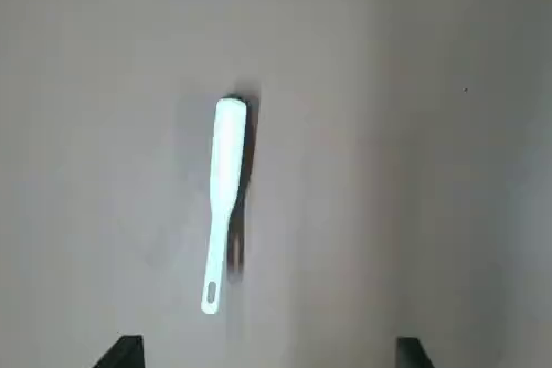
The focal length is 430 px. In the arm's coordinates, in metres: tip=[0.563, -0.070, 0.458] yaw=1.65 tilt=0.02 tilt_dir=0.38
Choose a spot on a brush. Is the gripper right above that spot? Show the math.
Brush: pixel (222, 200)
Spot straight below the gripper: (292, 192)
Gap right in the image ≈ -0.093 m
Gap up in the image ≈ -0.005 m
Image right, in the arm's axes = (cos(yaw), sin(yaw)) = (cos(1.65), sin(1.65)) = (-0.079, 0.997)
Image up, in the arm's axes = (-sin(yaw), cos(yaw)) = (-0.997, -0.079)
Move = gap right × image right + gap up × image up = -0.093 × (-0.079, 0.997) + (-0.005) × (-0.997, -0.079) = (0.012, -0.092) m
Target = tip + move = (0.563, -0.070) + (0.012, -0.092) = (0.575, -0.162) m
Distance to move = √(0.012² + (-0.092)²) = 0.093 m
Lined up (within 0.02 m)? 0.093 ≥ 0.02, so no
